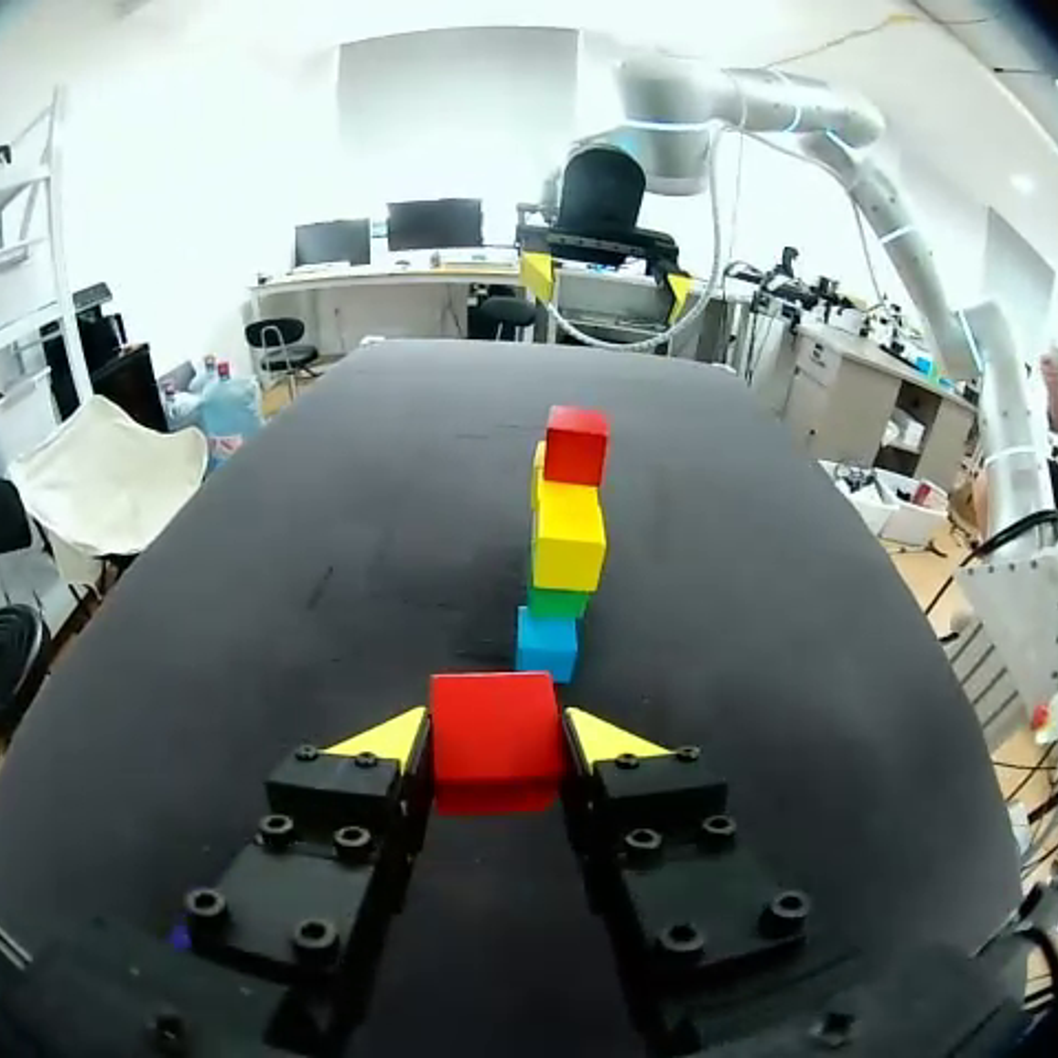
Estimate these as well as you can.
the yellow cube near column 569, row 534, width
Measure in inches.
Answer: 1.2 inches
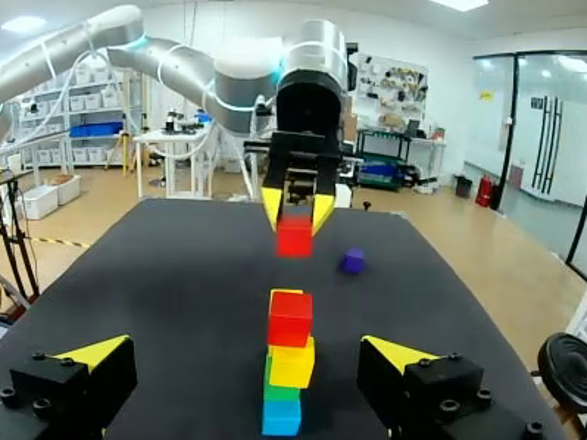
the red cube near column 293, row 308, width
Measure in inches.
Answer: 1.1 inches
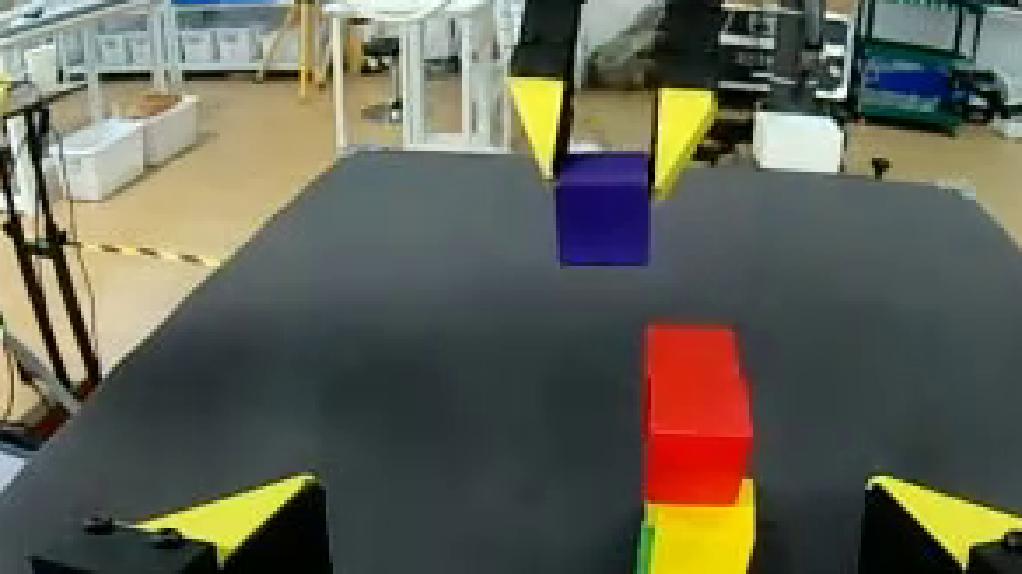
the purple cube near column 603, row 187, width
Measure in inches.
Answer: 1.2 inches
